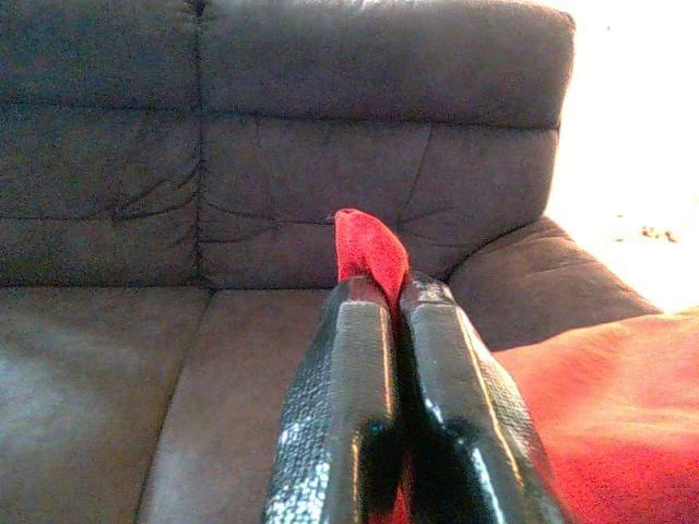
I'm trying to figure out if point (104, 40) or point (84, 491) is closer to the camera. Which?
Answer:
Point (84, 491)
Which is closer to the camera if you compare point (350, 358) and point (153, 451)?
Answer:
Point (350, 358)
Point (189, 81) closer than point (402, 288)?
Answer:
No
